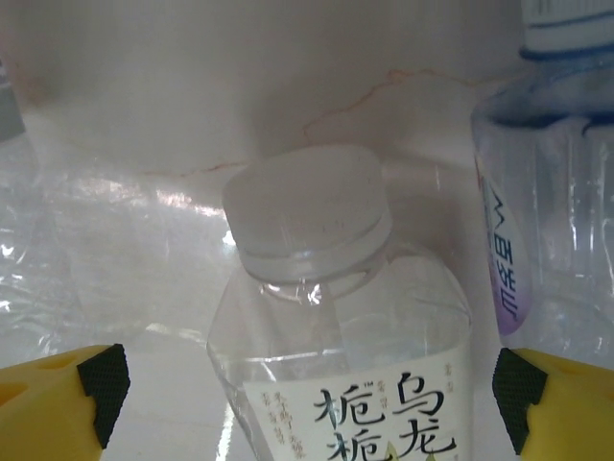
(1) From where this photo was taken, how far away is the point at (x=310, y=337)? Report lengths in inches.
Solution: 3.7 in.
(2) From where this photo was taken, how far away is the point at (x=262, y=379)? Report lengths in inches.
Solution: 3.7 in.
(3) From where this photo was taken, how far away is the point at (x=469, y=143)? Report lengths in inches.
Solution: 4.3 in.
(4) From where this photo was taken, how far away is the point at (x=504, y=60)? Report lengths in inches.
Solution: 3.9 in.
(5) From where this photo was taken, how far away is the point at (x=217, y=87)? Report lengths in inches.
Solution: 4.2 in.
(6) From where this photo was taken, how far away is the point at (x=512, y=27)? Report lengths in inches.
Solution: 3.7 in.
